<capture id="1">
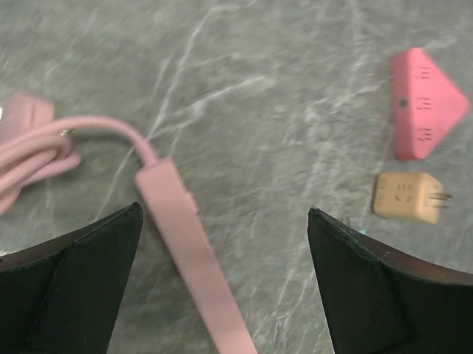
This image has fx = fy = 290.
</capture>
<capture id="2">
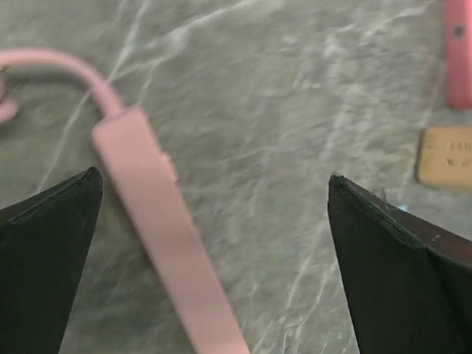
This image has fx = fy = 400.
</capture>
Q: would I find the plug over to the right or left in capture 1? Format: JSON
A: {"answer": "right"}
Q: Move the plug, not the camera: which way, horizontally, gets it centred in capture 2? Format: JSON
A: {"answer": "left"}
